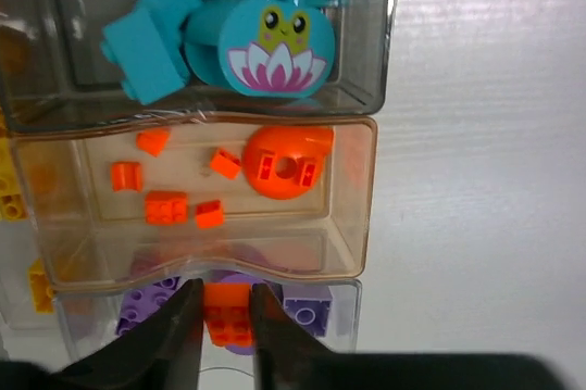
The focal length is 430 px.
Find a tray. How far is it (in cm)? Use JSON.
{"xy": [365, 192], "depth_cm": 19.4}
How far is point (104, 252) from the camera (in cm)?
26.0
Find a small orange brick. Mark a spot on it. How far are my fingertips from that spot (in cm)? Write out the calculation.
Where the fingertips would meet: pixel (226, 289), depth ≈ 14.9 cm
Small orange brick: pixel (227, 312), depth ≈ 14.3 cm
Ahead = object depth − fingertip depth = 14.3 − 14.9 = -0.6 cm
Right of the fingertips ≈ 0.1 cm
Down from the fingertips ≈ 0.7 cm
Total distance = √(ahead² + right² + down²) = √((-0.6)² + 0.1² + 0.7²) = 0.9 cm
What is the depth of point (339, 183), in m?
0.24
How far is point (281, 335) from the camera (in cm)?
9.4
